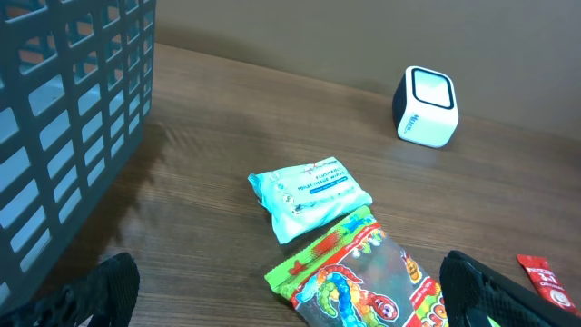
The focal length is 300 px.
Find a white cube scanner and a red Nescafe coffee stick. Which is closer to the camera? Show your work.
White cube scanner: at (424, 105), depth ≈ 46.1 cm
Red Nescafe coffee stick: at (536, 264), depth ≈ 33.3 cm
Comparison: 33.3 < 46.1
Answer: red Nescafe coffee stick
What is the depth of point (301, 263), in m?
0.253
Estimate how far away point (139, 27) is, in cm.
24.7
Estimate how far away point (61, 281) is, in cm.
21.5
